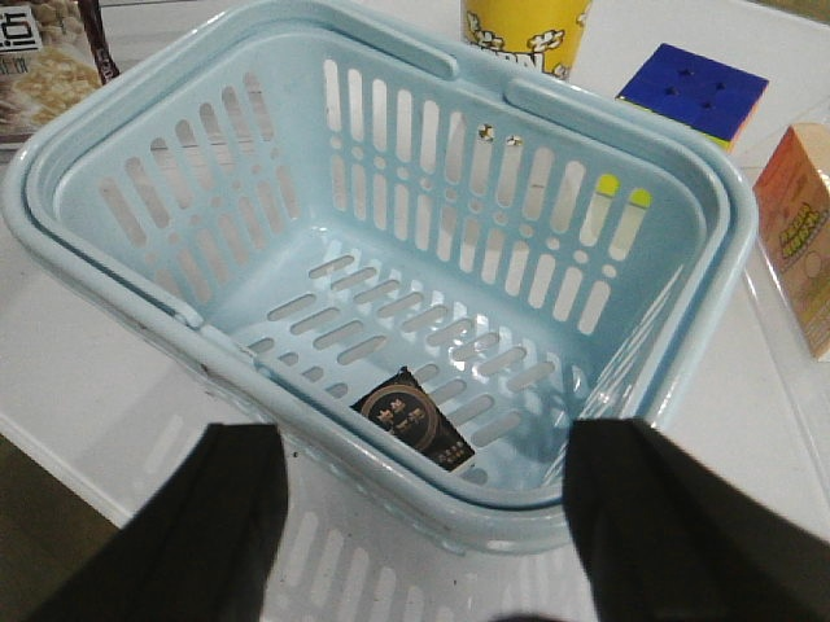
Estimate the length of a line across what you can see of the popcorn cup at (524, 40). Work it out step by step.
Actual size: about 8.8 cm
Edge pixels: (467, 40), (580, 40)
Size in the image = 580 - 467 = 113 px
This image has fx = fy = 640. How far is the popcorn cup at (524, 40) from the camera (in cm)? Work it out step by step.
Depth = focal length * actual size / size in the image = 640 * 8.8 / 113 = 49.8 cm
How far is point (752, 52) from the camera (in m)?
0.666
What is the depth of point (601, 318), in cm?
40.9
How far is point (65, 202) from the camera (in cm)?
31.3
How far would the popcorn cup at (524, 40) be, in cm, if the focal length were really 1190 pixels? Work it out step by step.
Depth = focal length * actual size / size in the image = 1190 * 8.8 / 113 = 92.7 cm
